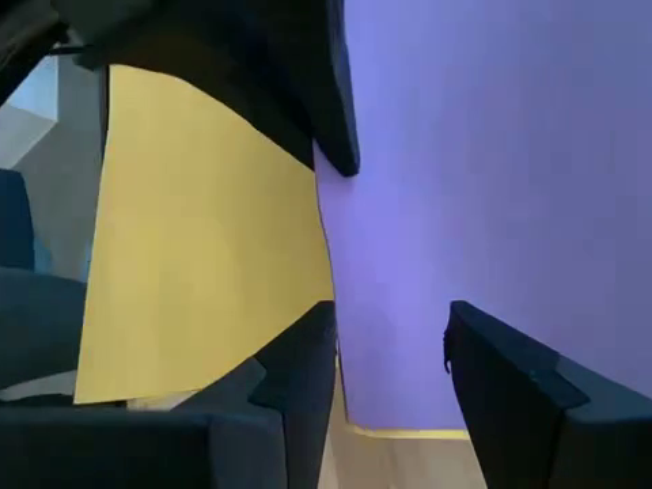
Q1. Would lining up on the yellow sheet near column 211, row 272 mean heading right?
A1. No.

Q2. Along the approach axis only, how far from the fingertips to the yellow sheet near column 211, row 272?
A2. Approx. 5 inches.

